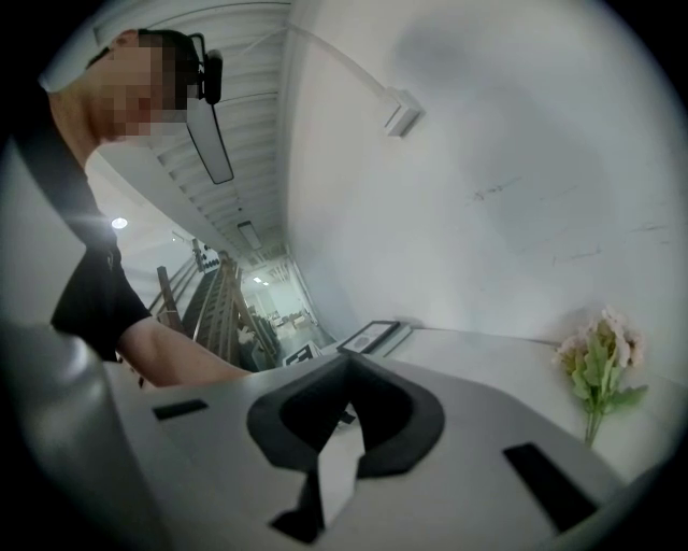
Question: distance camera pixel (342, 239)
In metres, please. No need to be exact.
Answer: 0.89 m

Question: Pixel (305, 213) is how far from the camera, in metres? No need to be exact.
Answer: 1.33 m

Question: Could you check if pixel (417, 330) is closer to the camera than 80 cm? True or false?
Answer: true

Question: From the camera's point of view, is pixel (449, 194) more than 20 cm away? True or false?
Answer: true

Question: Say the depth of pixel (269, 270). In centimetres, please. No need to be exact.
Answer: 475 cm

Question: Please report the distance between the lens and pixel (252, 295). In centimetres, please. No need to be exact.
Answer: 463 cm

